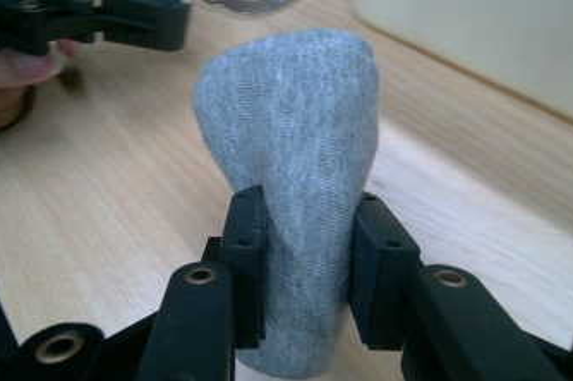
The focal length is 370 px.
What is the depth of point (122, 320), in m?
0.151
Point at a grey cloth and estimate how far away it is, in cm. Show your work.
Pixel: (287, 98)
Edge pixels: (285, 35), (285, 376)
Apparent size = 376 - 35 = 341 px
Real size ≈ 8.1 cm
Depth = focal length × real size / apparent size = 370 × 8.1 / 341 = 8.8 cm
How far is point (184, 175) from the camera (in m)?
0.179
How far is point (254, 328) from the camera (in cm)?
7.8
